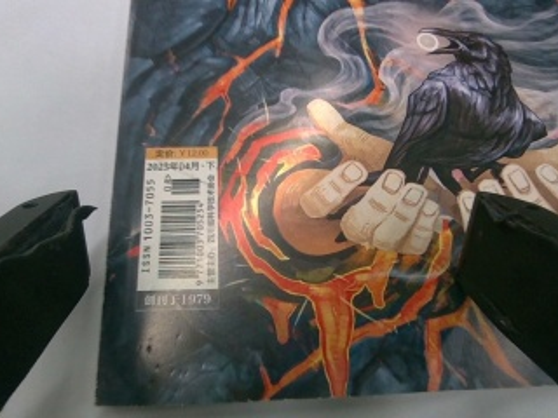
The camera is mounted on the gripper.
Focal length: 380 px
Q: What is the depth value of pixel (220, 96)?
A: 11.3 centimetres
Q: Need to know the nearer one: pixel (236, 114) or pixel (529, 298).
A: Pixel (529, 298)
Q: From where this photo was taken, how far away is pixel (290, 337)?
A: 9.2 centimetres
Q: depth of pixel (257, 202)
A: 10.2 centimetres
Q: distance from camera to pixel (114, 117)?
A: 11.3 centimetres
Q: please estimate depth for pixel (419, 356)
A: 9.4 centimetres
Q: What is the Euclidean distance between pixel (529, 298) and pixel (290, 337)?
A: 4.9 centimetres
